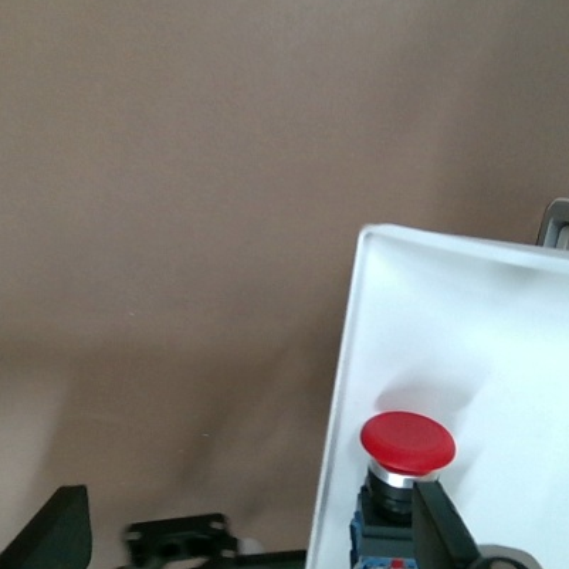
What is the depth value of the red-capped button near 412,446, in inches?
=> 8.1 inches
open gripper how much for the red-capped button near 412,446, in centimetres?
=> 3.5 centimetres
